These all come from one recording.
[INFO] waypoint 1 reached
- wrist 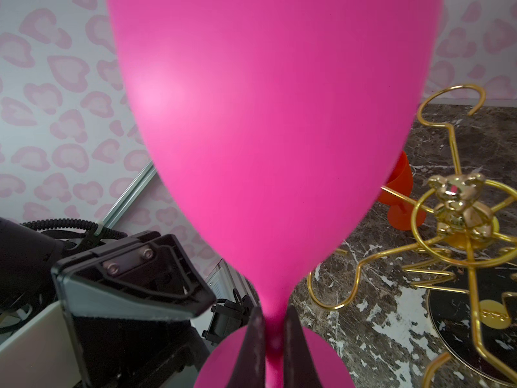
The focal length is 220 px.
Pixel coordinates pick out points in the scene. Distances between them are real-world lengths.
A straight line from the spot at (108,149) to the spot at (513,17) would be 90 centimetres long.
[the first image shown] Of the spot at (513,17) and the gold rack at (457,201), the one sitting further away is the spot at (513,17).
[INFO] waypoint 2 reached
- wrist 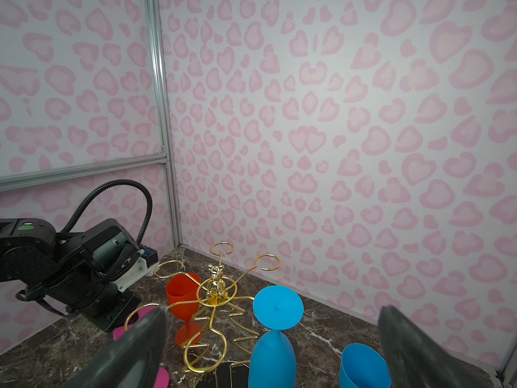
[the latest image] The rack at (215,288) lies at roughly 37 centimetres from the camera.
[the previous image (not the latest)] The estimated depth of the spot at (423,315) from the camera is 35 centimetres.
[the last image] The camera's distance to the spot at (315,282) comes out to 76 centimetres.
